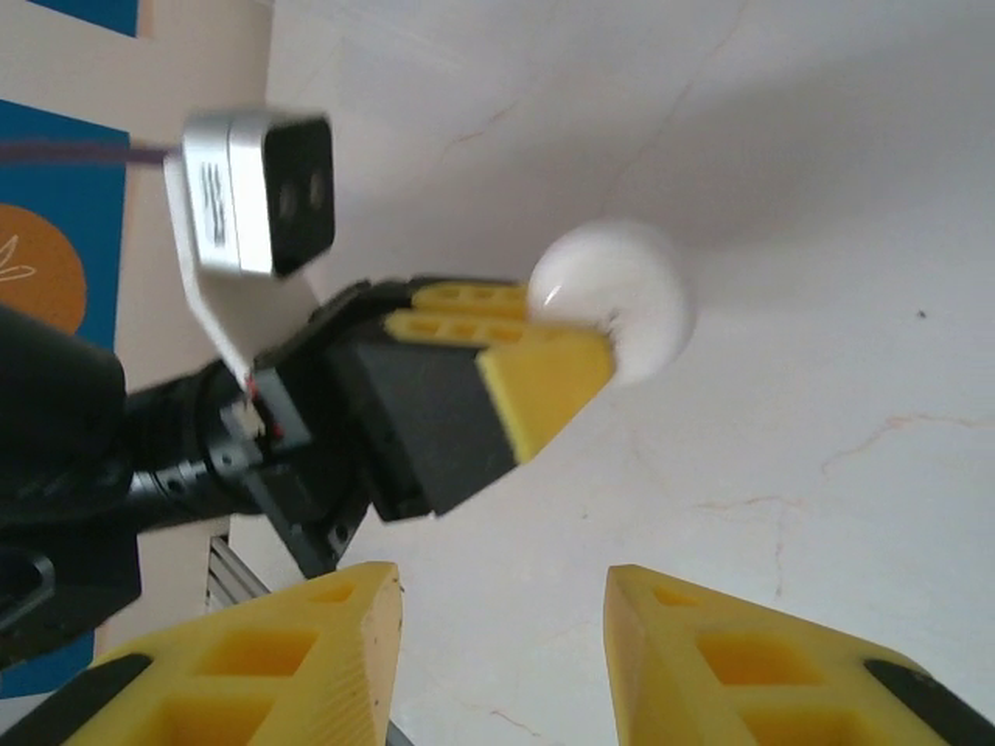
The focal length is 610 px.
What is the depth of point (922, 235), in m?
0.199
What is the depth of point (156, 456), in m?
0.205
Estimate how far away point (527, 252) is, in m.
0.348
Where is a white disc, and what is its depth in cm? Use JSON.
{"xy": [610, 275], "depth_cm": 16.6}
